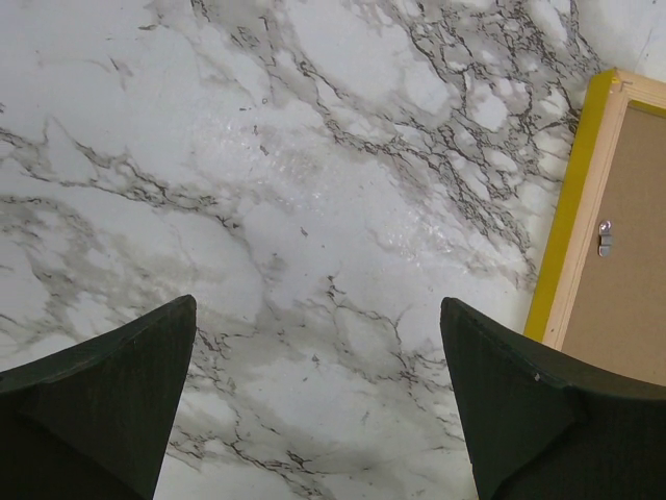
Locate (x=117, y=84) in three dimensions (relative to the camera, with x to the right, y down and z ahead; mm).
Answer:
(-124, -96, 227)

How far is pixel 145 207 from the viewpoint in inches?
9.35

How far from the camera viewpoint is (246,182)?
0.243 m

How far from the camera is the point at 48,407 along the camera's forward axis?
0.238ft

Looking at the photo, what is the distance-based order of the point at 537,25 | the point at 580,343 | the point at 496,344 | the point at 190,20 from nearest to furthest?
the point at 496,344 < the point at 190,20 < the point at 537,25 < the point at 580,343

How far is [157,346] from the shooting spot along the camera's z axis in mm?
116

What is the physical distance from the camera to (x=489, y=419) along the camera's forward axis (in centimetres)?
10.3

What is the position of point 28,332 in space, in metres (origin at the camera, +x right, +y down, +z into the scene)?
(-0.181, 0.046, 0.237)

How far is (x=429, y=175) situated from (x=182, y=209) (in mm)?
152

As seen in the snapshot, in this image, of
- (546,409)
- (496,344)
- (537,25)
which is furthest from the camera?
(537,25)

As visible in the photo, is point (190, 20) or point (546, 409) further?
point (190, 20)

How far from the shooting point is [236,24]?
23.2 cm

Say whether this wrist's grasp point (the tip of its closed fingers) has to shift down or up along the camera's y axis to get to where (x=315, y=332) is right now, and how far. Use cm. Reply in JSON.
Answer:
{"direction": "down", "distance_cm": 3.1}

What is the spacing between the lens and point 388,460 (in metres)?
0.278

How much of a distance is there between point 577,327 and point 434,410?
0.116 m

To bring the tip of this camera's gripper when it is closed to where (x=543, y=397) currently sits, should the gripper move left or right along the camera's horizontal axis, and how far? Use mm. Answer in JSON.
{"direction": "right", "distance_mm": 46}

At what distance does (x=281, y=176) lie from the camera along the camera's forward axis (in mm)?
245

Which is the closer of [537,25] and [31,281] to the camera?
[31,281]

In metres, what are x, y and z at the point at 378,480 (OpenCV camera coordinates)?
(0.029, 0.155, 0.279)

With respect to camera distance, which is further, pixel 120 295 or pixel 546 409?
pixel 120 295

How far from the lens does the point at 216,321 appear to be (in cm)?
25.1

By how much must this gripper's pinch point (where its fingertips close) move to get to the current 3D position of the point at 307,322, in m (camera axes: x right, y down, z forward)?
(-0.012, 0.024, 0.109)

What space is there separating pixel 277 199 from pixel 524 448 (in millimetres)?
194

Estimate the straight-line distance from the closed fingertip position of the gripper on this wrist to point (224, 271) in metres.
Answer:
0.117

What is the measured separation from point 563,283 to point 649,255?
8.2 centimetres

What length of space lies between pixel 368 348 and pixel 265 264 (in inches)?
3.39

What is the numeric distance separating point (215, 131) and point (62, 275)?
0.123 m
